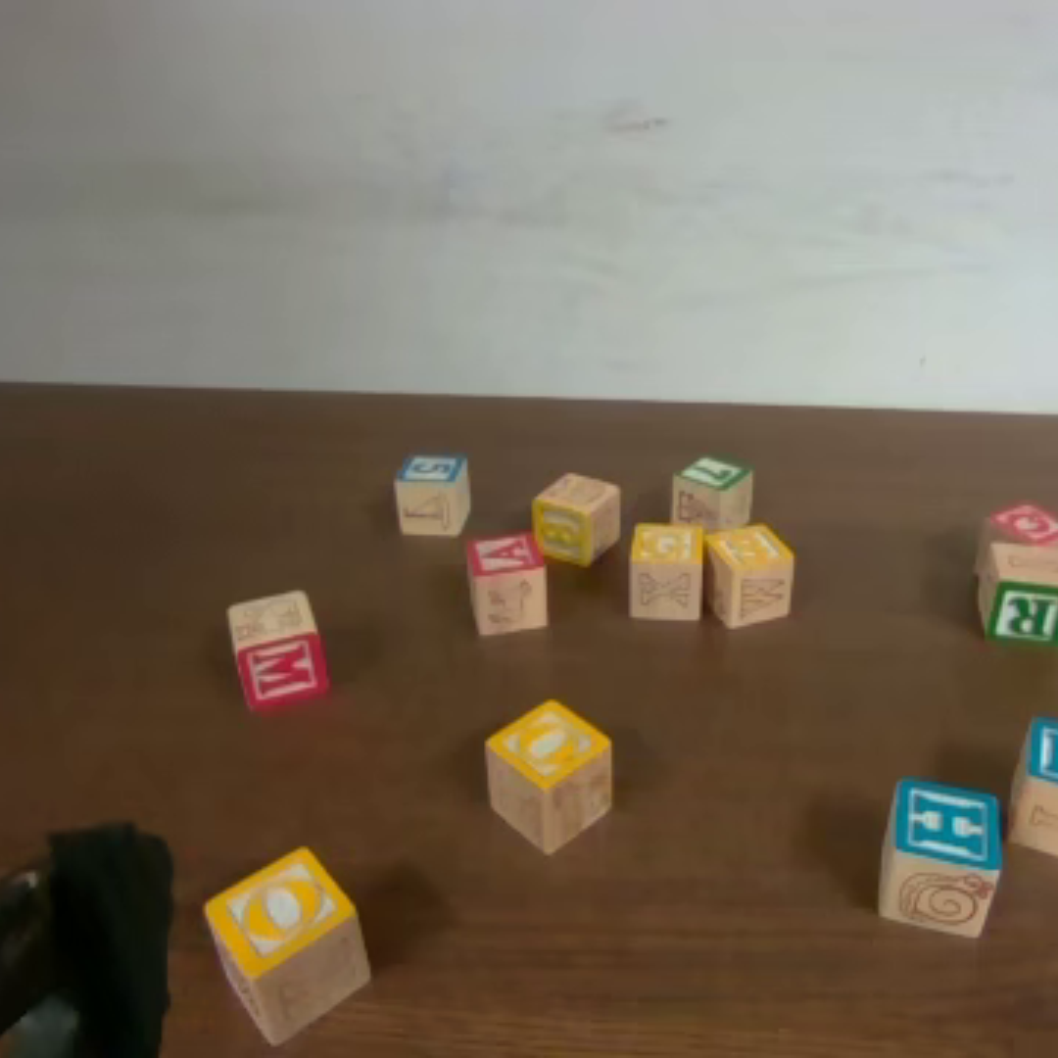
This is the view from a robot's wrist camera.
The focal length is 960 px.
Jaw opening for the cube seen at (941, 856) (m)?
0.033 metres
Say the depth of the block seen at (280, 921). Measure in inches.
9.8 inches
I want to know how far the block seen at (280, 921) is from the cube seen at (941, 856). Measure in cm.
18.1 centimetres
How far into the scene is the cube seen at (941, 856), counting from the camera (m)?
0.270 metres
